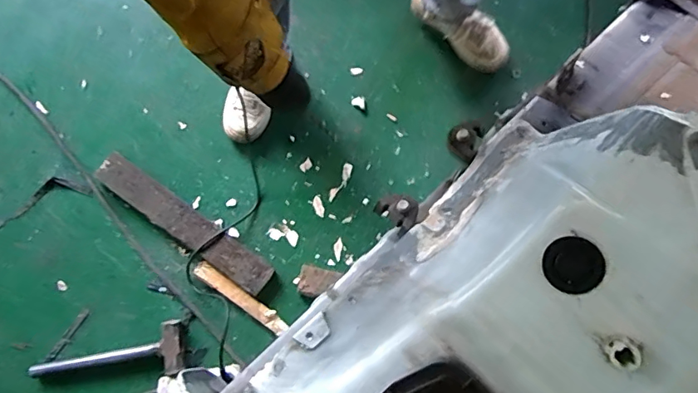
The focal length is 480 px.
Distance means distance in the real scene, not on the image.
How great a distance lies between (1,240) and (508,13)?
1.355 metres

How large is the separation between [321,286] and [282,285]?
0.089 m

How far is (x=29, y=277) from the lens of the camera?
109.5 cm

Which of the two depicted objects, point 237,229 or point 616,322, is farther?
point 237,229

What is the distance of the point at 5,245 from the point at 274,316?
647 millimetres

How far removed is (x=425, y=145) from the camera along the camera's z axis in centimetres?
116.4

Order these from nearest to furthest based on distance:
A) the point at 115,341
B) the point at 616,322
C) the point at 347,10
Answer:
the point at 616,322 → the point at 115,341 → the point at 347,10

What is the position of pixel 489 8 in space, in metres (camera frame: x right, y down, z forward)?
(0.363, -0.485, 1.252)

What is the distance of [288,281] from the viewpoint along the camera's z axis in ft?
3.613

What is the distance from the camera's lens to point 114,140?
1104mm

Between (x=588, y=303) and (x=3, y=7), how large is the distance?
4.623 ft

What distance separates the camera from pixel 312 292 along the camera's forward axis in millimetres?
1079

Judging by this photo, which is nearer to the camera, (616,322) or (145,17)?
(616,322)

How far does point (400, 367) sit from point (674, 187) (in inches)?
7.76

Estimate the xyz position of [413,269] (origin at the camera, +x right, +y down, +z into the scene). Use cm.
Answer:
(5.3, 6.0, 40.1)

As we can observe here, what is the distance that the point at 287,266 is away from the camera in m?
1.108

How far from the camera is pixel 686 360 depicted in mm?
265

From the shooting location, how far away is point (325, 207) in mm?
1130

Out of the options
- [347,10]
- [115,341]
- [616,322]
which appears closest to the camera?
[616,322]

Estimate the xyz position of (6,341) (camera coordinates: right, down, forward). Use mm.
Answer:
(-766, 323, 1068)

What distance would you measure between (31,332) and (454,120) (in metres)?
1.093

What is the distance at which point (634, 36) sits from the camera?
0.689 meters

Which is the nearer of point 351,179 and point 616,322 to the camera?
point 616,322
